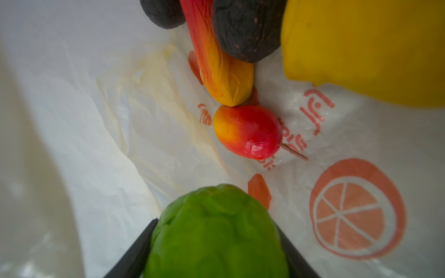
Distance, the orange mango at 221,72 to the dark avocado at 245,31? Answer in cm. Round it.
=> Approx. 4 cm
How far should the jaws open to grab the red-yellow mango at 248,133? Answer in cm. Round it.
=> Approx. 6 cm
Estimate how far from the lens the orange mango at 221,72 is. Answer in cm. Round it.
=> Approx. 13 cm
